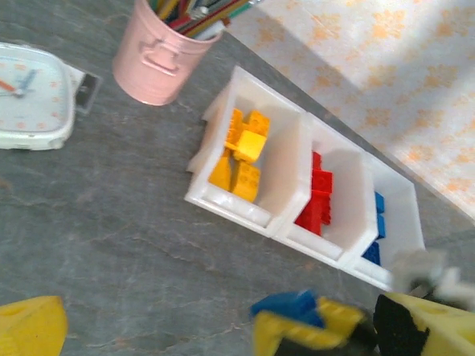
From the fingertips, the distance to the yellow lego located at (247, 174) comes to 32.8 cm.
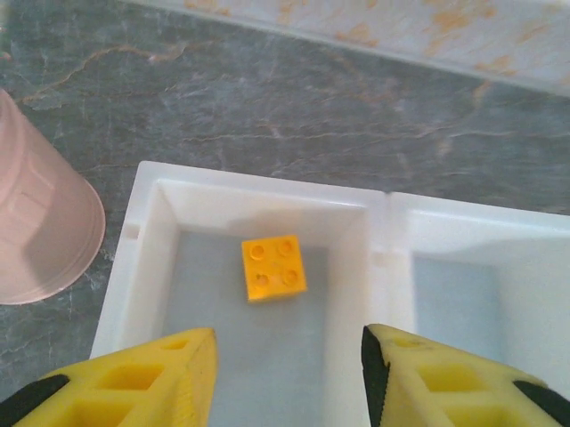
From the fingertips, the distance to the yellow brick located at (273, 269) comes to 9.6 cm.
